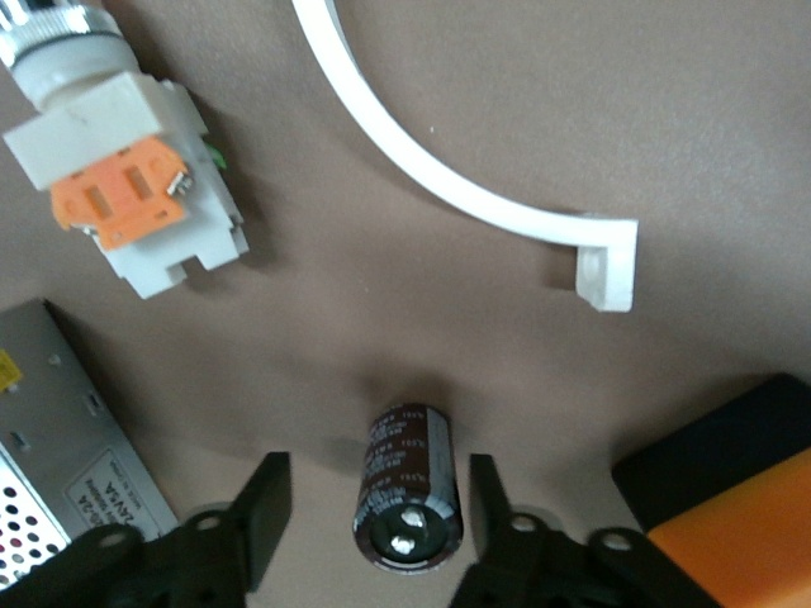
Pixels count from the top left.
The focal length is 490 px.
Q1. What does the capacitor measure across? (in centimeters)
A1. 2.7 centimetres

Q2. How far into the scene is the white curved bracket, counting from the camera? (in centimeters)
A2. 12.0 centimetres

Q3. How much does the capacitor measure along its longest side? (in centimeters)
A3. 5.0 centimetres

